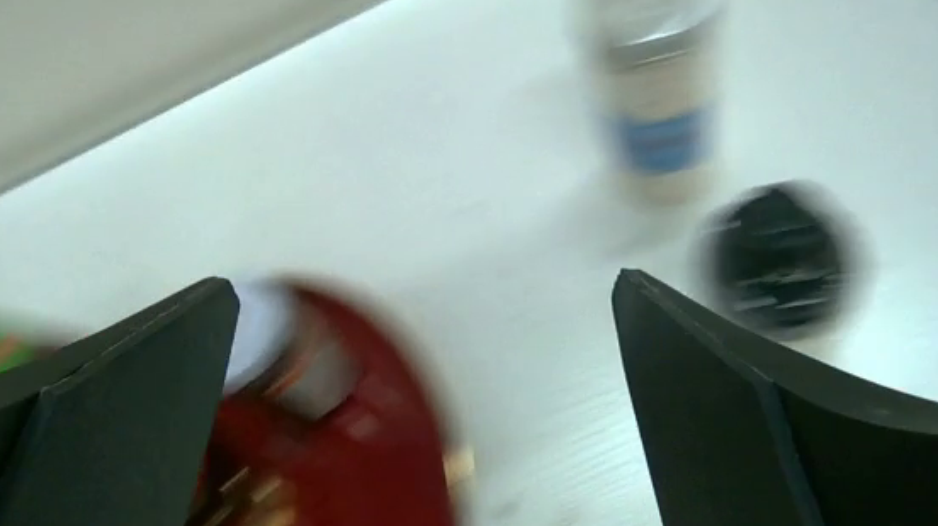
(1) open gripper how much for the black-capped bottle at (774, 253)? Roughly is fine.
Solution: 5 centimeters
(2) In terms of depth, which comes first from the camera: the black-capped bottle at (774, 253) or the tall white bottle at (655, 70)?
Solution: the black-capped bottle
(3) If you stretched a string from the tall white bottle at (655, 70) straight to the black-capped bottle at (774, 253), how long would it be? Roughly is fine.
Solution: 10 centimeters
